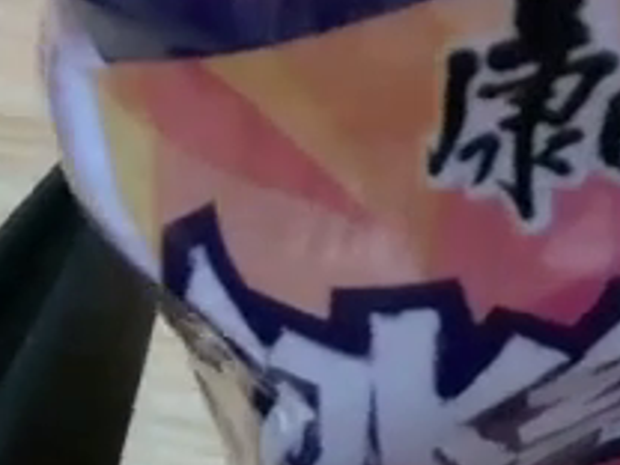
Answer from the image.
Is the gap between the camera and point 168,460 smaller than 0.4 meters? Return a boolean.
True
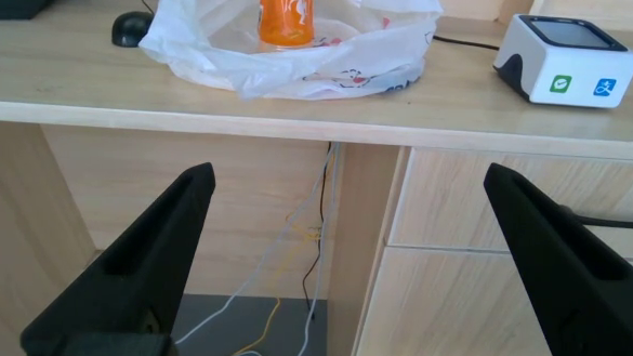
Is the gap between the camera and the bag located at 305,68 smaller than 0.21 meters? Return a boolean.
False
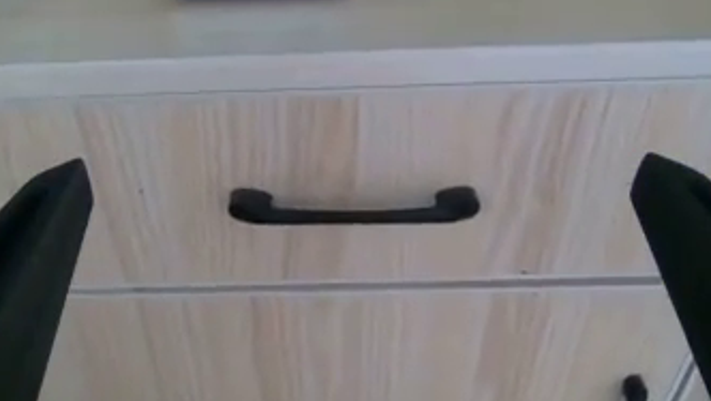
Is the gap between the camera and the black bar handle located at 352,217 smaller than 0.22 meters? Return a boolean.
False
